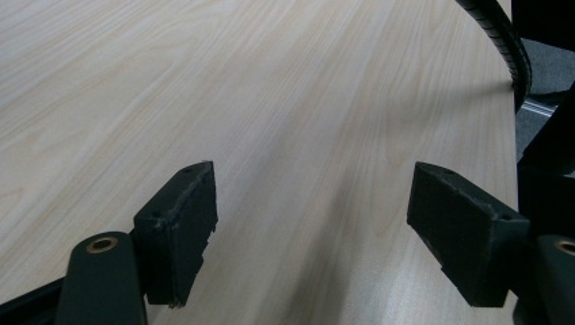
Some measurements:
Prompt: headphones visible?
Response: no

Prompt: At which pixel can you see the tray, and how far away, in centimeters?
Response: I'd need a view that shows the tray, and this one doesn't.

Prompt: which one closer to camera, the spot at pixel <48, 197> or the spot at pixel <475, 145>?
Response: the spot at pixel <48, 197>

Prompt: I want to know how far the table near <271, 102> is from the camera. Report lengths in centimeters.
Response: 19.0 centimeters

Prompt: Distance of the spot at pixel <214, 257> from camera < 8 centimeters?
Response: no

